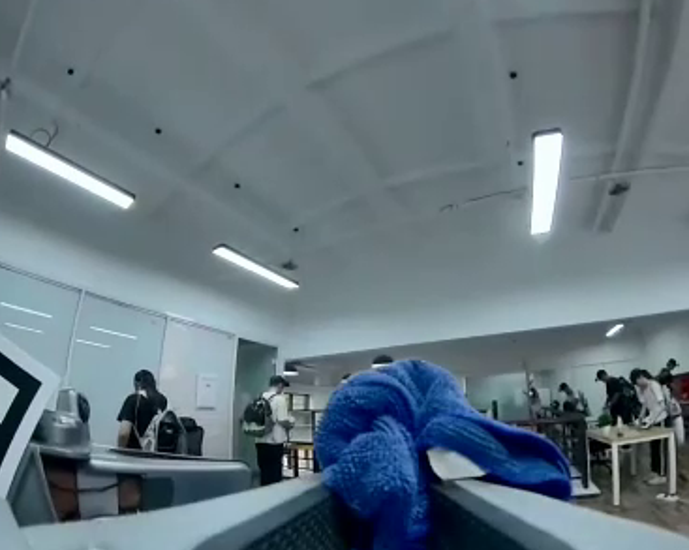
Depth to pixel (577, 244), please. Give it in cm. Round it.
315 cm
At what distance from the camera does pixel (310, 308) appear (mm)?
4966 mm
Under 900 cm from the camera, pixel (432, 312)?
Yes
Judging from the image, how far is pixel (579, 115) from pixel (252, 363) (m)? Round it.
5.51 m
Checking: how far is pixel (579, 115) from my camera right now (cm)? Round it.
199 cm
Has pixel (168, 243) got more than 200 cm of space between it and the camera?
Yes
